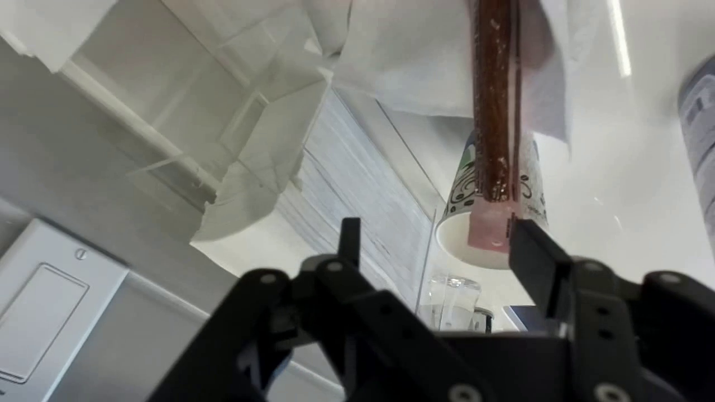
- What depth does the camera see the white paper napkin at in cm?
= 22.1
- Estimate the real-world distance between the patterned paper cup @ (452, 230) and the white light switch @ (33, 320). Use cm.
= 29.0
